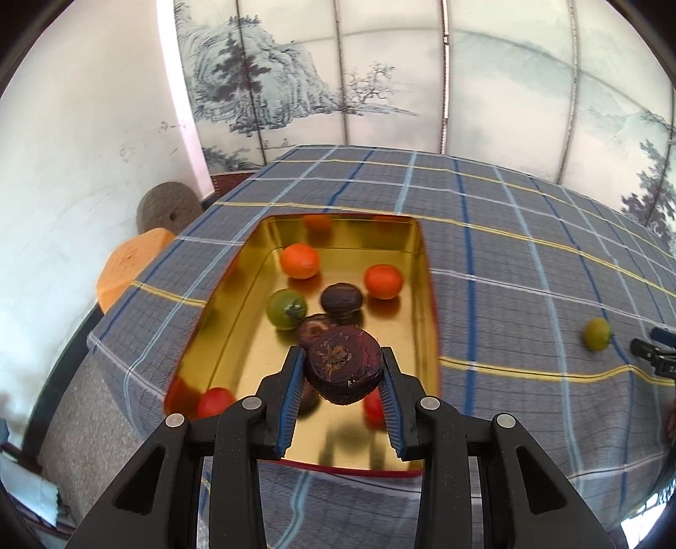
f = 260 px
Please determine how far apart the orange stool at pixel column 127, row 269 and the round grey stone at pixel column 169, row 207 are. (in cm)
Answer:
85.5
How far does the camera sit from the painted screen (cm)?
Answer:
75.5
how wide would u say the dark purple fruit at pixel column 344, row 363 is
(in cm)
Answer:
3.5
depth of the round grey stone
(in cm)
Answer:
126.2
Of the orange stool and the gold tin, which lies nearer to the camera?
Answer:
gold tin
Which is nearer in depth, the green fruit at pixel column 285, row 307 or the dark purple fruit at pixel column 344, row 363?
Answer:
dark purple fruit
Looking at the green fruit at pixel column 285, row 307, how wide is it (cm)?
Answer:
3.5
